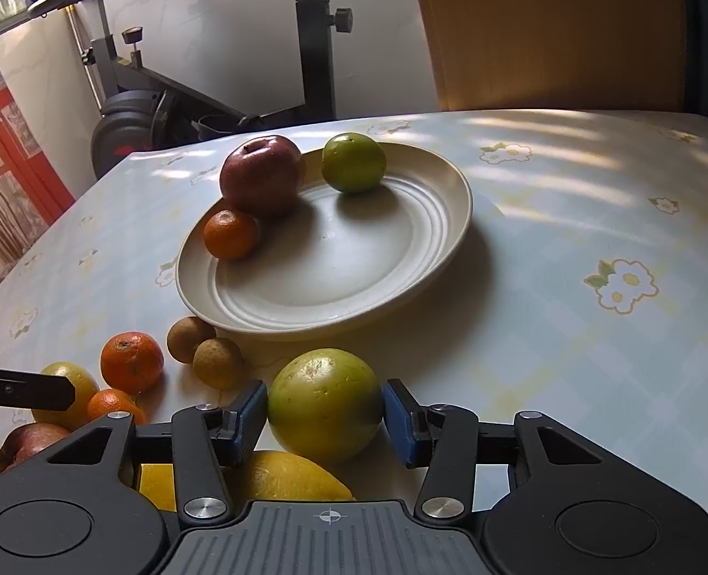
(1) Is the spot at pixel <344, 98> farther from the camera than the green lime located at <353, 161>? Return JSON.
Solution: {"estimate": true}
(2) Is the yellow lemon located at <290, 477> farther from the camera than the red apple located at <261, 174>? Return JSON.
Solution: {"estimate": false}
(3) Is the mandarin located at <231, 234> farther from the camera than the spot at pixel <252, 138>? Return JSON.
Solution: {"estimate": false}
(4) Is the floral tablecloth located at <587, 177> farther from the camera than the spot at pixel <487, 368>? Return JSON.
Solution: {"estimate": true}
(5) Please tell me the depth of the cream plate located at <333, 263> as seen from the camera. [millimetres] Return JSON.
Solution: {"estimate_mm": 251}
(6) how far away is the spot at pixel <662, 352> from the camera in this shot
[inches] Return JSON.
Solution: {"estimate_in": 6.1}
